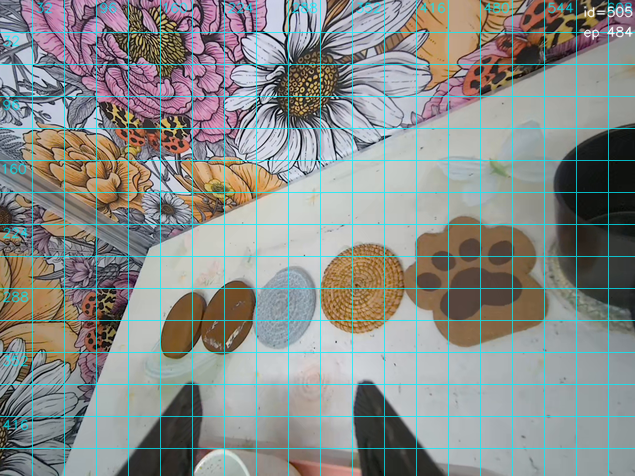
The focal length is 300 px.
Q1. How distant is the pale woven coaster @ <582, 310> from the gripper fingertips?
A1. About 28.0 centimetres from the pale woven coaster @ <582, 310>.

